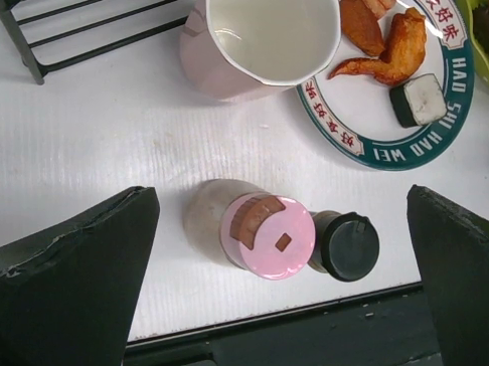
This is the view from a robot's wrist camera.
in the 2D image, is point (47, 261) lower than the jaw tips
yes
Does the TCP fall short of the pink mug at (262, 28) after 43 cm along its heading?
no
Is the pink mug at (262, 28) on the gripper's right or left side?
left
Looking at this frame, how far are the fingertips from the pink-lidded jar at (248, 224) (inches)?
around 3.8 in
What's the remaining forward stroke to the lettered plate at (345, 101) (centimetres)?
around 19.2 cm
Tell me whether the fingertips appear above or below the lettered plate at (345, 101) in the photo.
below
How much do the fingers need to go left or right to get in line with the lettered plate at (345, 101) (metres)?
0.054 m to the right
